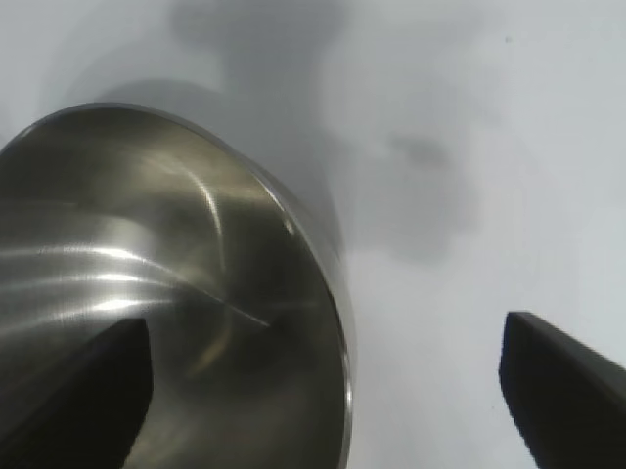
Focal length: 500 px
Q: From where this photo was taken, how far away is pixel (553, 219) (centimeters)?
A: Close to 21.5 centimeters.
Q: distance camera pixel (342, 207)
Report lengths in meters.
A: Estimated at 0.243 meters.
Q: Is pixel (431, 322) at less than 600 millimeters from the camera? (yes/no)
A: yes
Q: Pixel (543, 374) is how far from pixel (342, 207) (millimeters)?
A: The distance is about 150 millimeters.
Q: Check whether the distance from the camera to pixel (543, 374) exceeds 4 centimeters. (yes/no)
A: yes
